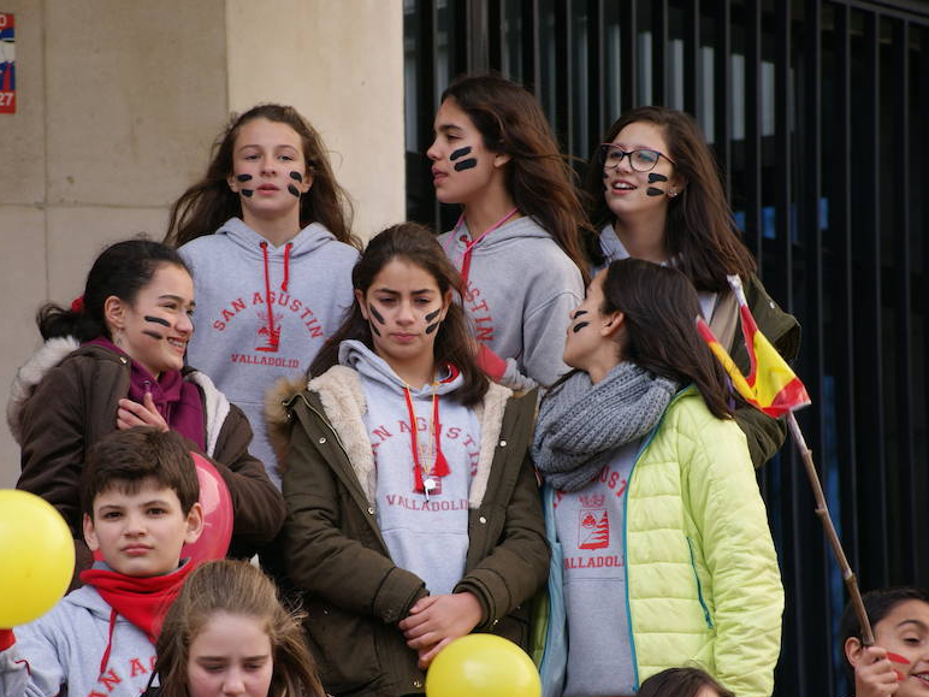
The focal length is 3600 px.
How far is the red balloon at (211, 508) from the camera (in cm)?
810.9
